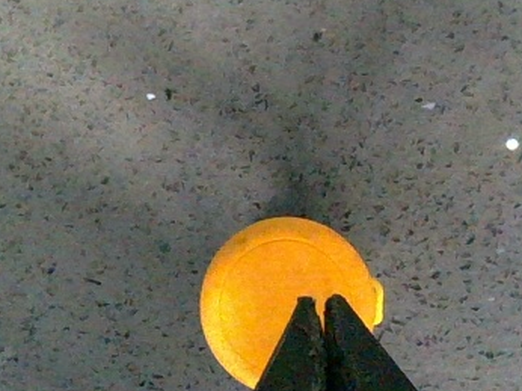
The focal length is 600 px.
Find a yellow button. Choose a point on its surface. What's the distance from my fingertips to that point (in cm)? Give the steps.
Where the fingertips would meet: at (320, 314), depth ≈ 10.0 cm
Yellow button: at (278, 261), depth ≈ 12.2 cm
Ahead = object depth - fingertip depth = 12.2 - 10.0 = 2.2 cm
Right of the fingertips ≈ -0.7 cm
Down from the fingertips ≈ -0.6 cm
Total distance = √(ahead² + right² + down²) = √(2.2² + (-0.7)² + (-0.6)²) = 2.4 cm
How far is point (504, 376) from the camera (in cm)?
18.0
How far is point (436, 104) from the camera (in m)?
0.193
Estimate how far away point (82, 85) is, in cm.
20.3
